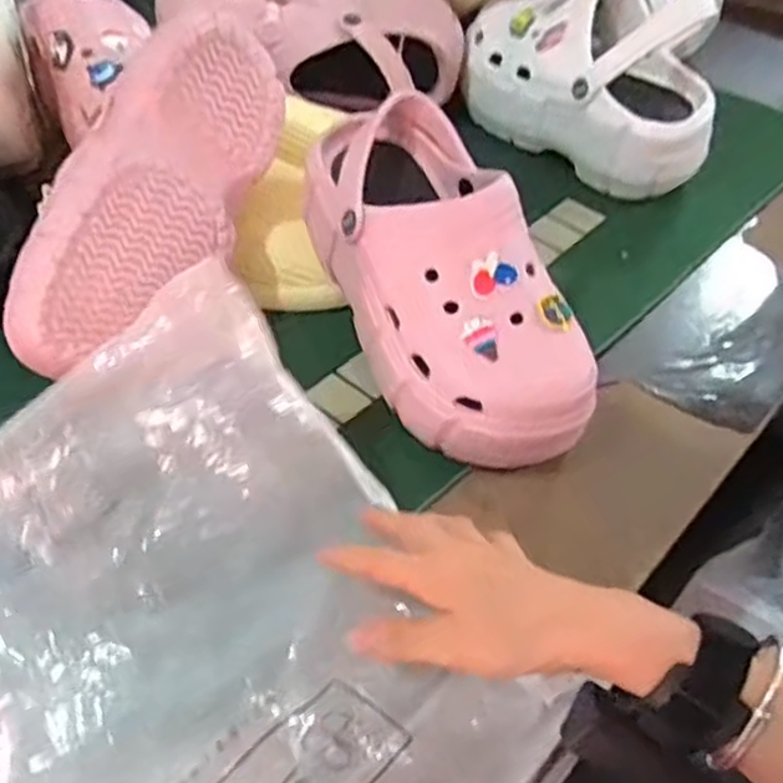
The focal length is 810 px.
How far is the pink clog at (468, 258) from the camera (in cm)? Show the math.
Opposite edges: (364, 114), (531, 465)
Real span ≈ 24.3 cm
Span in pixels = √((531 - 364)² + (465 - 114)²) = 389 px
Distance = focal length × real span / span in pixels = 810 × 24.3 / 389 = 50.6 cm
